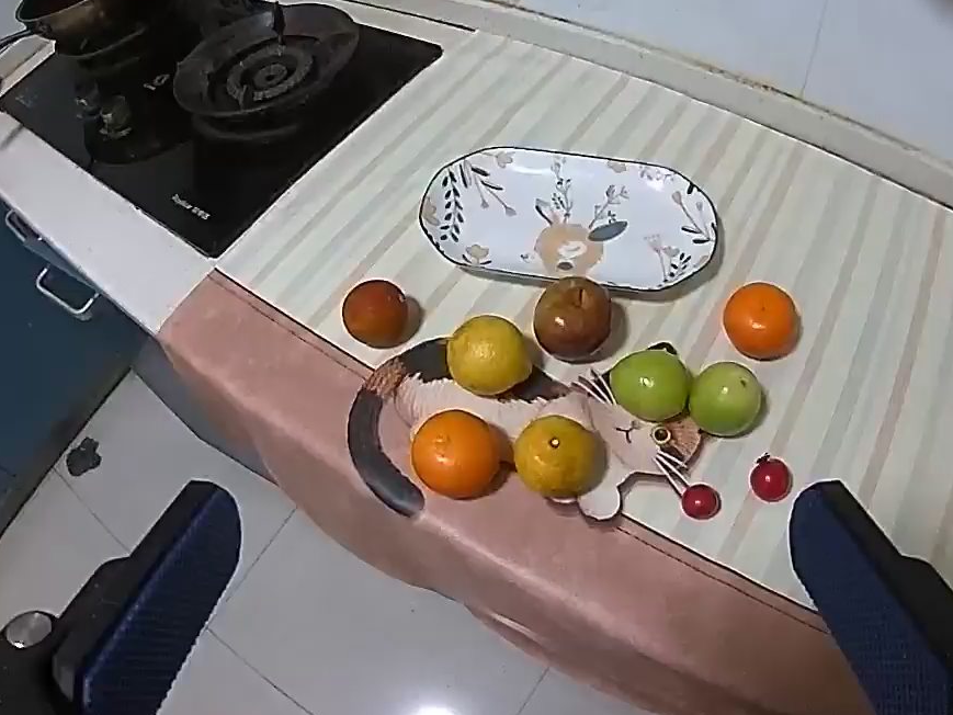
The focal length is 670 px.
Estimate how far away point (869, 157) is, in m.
0.668
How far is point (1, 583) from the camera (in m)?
1.141
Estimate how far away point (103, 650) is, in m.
0.067
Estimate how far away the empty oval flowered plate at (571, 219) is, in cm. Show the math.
Actual size ≈ 28.6 cm
Edge pixels: (421, 201), (723, 238)
Apparent size = √((723 − 421)² + (238 − 201)²) = 304 px
Depth = focal length × actual size ÷ apparent size = 670 × 28.6 ÷ 304 = 63.0 cm
